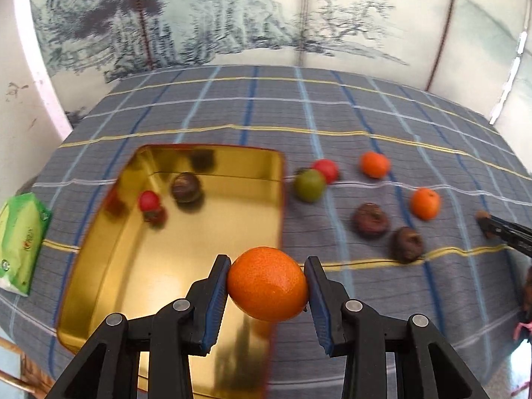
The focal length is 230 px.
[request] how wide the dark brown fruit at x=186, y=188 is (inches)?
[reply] 1.4 in.
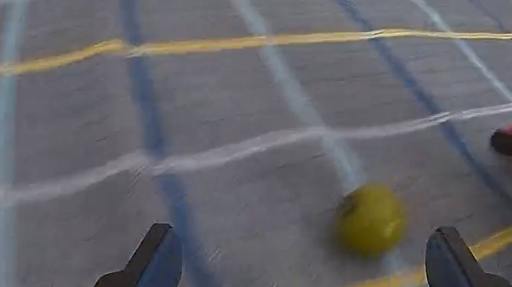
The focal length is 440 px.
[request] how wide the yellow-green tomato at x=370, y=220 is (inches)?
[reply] 1.5 in.
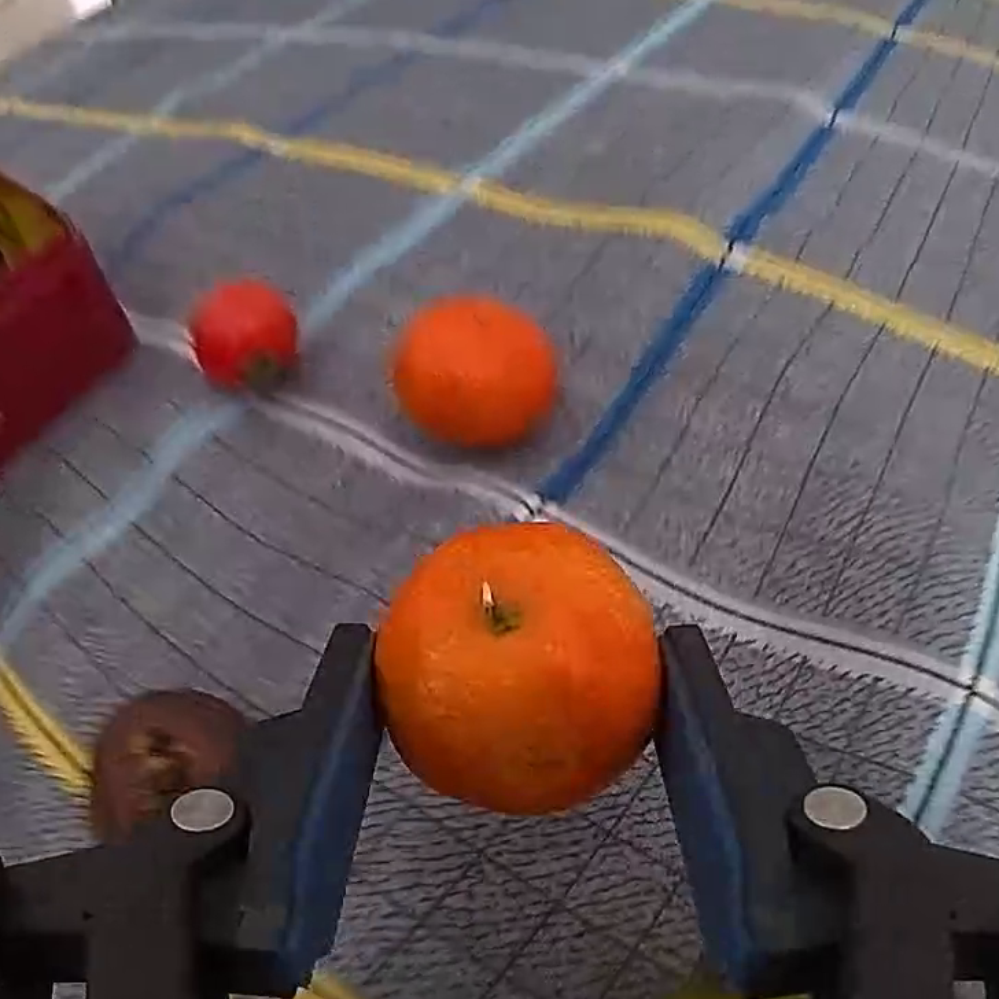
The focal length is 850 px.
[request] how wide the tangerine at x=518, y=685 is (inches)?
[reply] 1.5 in.
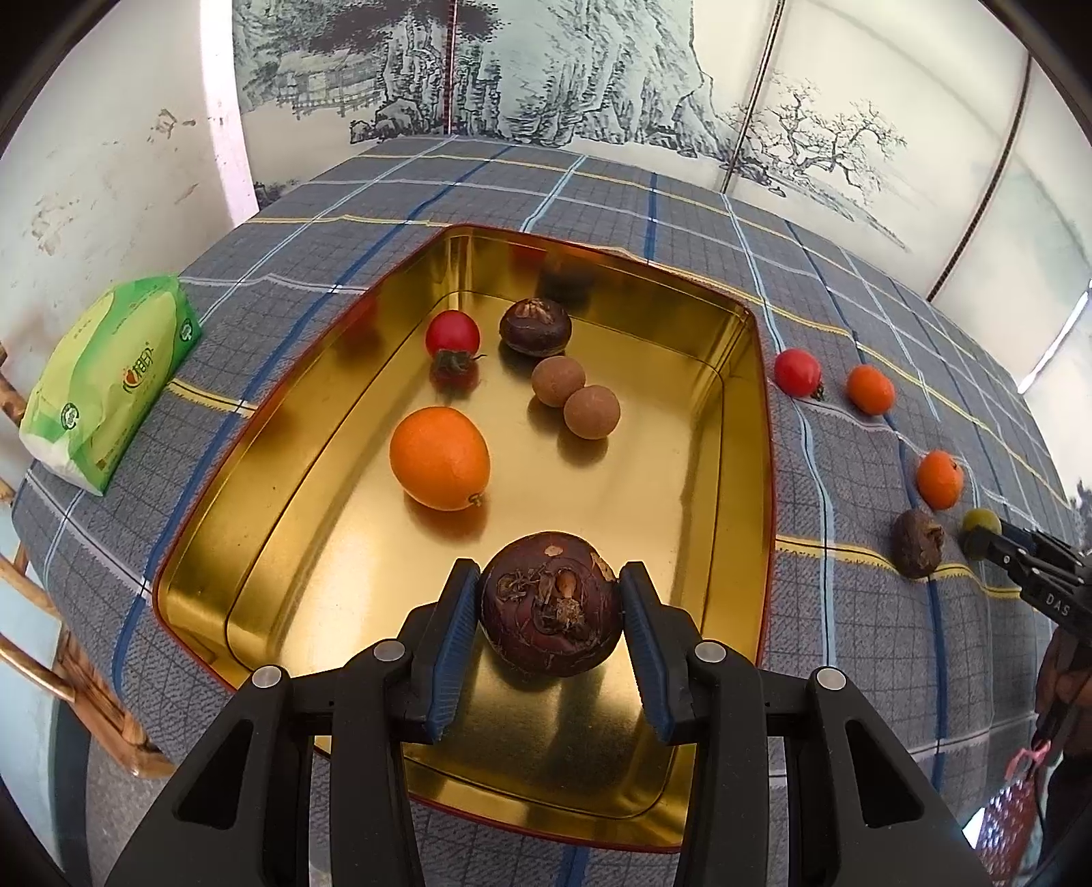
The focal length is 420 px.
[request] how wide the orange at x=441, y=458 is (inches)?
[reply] 1.4 in.
